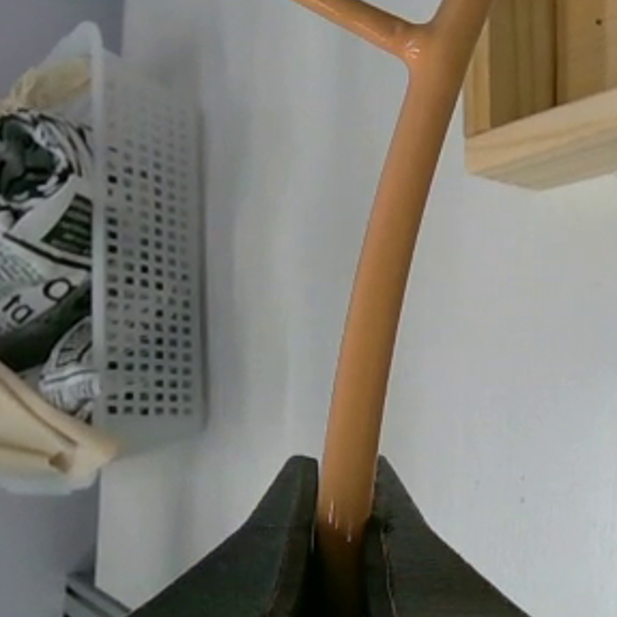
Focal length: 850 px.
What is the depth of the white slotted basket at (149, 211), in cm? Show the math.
True size ≈ 28.3 cm
Edges: (118, 59), (168, 441)
Size in the image = √((168 − 118)² + (441 − 59)²) = 385 px
Depth = focal length × true size ÷ size in the image = 850 × 28.3 ÷ 385 = 62.5 cm
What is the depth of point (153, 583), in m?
0.727
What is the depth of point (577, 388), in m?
0.384
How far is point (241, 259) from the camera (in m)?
0.630
